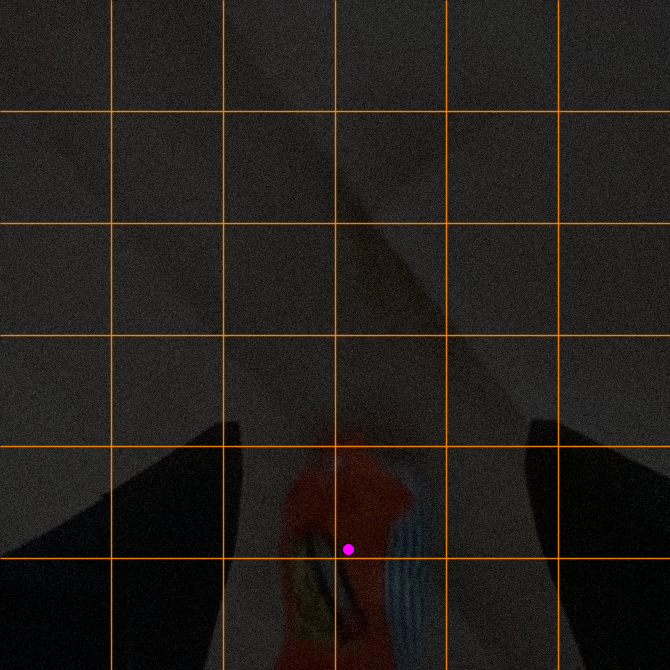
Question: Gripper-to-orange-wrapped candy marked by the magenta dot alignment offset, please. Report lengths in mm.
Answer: Left: 4 millimeters, down: 28 millimeters.

